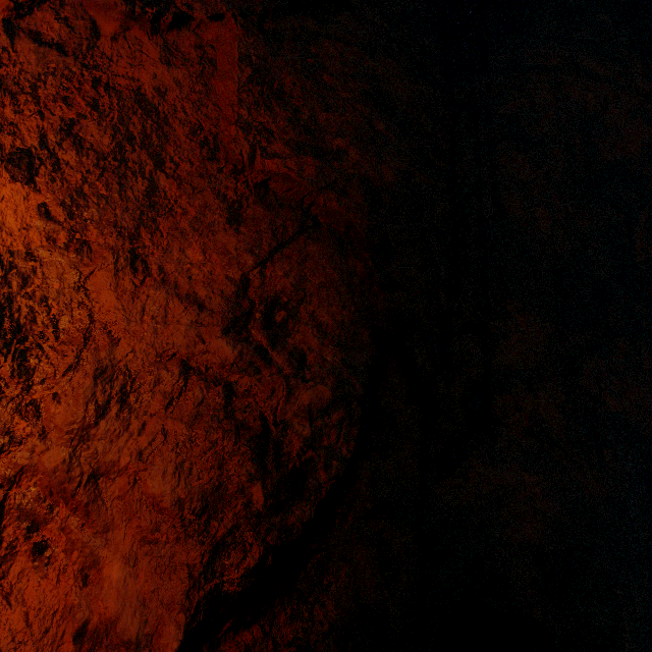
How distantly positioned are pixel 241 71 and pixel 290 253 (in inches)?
40.6

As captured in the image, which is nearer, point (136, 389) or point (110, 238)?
point (136, 389)

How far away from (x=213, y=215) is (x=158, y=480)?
1.14 meters

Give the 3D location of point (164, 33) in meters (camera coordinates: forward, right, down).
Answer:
(1.67, -0.83, -1.50)

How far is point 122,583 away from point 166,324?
3.08 feet

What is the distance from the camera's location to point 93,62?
164 centimetres

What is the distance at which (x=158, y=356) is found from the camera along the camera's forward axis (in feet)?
4.63

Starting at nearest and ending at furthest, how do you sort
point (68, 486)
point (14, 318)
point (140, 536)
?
point (140, 536) < point (68, 486) < point (14, 318)

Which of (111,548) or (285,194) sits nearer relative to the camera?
(111,548)

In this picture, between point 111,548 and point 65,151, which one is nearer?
point 111,548

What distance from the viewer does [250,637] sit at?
2.95 ft

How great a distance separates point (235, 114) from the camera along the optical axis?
5.42 feet

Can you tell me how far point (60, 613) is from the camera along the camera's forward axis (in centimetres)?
117

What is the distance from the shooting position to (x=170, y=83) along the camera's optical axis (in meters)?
1.65

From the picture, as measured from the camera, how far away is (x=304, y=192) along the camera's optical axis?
153 cm

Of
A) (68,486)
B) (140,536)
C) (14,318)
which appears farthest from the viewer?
(14,318)

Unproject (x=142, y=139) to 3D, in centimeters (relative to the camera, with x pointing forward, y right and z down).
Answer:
(160, -91, -92)

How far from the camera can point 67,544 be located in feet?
4.11

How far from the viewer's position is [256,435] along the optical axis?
3.94 ft

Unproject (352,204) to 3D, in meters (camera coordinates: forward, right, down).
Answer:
(1.49, 0.12, -0.56)

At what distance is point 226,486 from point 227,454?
0.34ft

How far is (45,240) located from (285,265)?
3.88 feet

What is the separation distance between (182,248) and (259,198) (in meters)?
0.43
